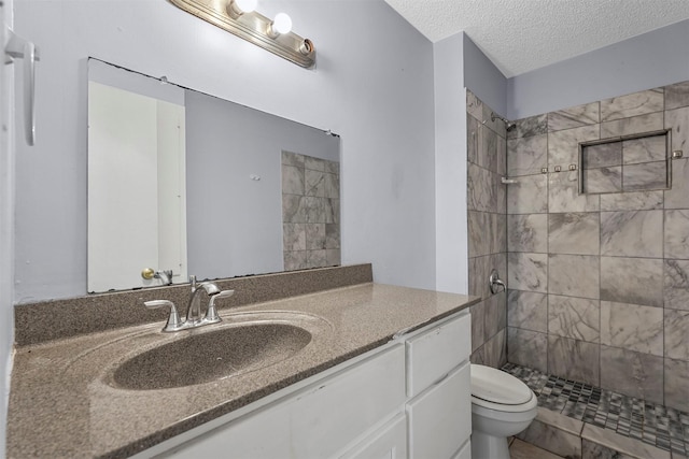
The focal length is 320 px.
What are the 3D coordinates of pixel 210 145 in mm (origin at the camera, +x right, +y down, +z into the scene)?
(-471, -295, 1113)

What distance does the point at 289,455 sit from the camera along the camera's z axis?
2.03 feet

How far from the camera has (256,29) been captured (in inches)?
46.9

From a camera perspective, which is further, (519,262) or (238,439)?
(519,262)

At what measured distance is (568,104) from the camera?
2396 millimetres

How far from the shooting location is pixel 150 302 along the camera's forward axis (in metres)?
0.80

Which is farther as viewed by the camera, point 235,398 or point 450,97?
point 450,97

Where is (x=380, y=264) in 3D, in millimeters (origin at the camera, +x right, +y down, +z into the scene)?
(197, 194, 1734)

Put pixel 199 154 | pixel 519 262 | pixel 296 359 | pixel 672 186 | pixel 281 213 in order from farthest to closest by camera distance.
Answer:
pixel 519 262 > pixel 672 186 > pixel 281 213 > pixel 199 154 > pixel 296 359

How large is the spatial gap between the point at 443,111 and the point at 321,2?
1082mm

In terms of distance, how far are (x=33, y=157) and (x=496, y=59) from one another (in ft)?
9.05

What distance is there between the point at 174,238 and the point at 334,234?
698mm

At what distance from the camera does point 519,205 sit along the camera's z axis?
102 inches

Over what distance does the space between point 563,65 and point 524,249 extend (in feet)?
4.76

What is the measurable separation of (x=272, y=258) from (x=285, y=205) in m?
0.23

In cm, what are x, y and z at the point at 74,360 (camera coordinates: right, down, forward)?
(-56, 27, 66)

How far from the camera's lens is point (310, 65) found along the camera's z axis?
1.39 meters

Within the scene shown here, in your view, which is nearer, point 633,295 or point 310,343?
point 310,343

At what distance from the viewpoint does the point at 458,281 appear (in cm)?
208

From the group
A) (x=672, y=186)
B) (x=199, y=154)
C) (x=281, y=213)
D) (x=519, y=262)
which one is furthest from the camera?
(x=519, y=262)

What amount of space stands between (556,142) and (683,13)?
3.02 feet

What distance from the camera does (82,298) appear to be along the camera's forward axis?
819 mm

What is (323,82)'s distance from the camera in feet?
4.80
